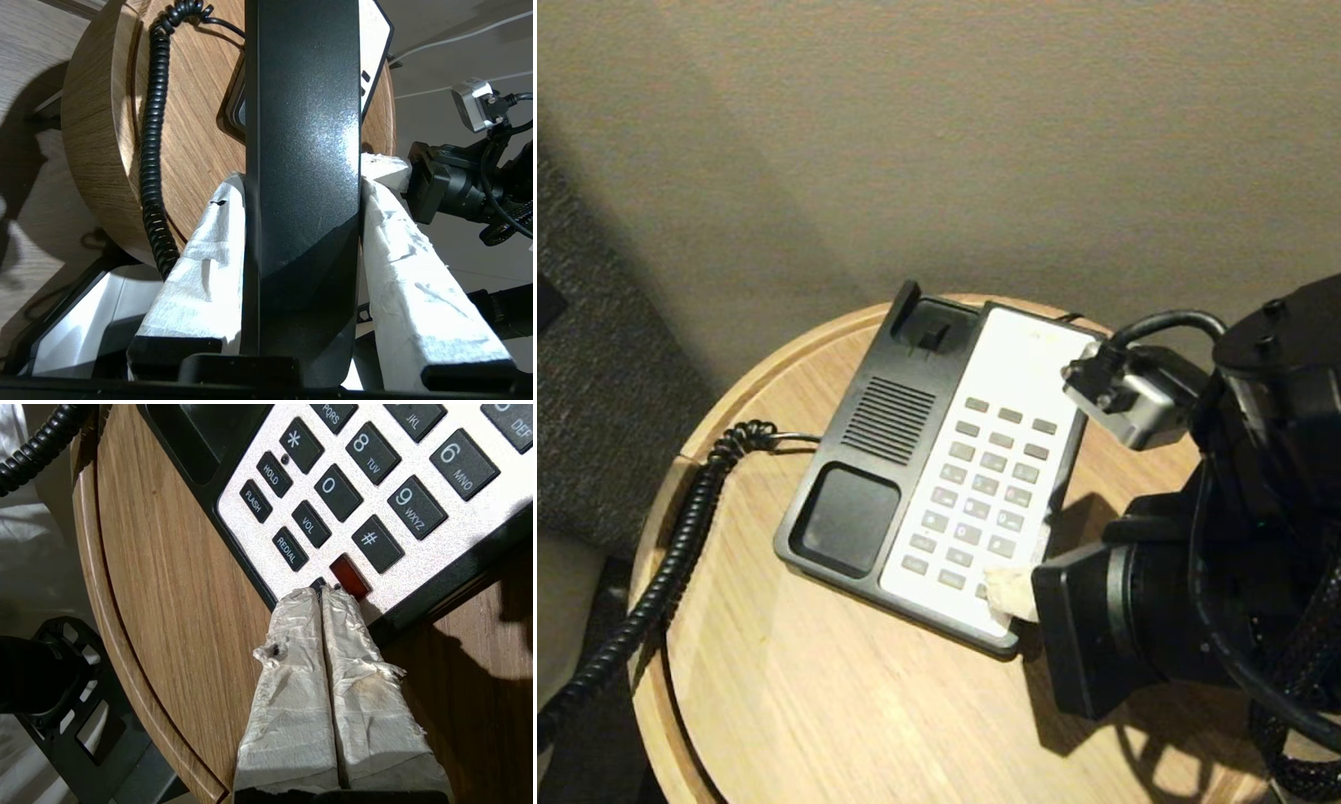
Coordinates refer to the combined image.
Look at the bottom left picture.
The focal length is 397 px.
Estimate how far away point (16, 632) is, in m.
0.530
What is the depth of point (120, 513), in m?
0.251
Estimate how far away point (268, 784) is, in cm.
6.7
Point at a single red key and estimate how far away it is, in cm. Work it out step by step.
Position in the image: (349, 576)
Endpoints: (337, 559), (364, 598)
Apparent size = √((364 − 337)² + (598 − 559)²) = 47 px
Physical size ≈ 1.5 cm
Distance = focal length × physical size ÷ apparent size = 397 × 1.5 ÷ 47 = 12.7 cm
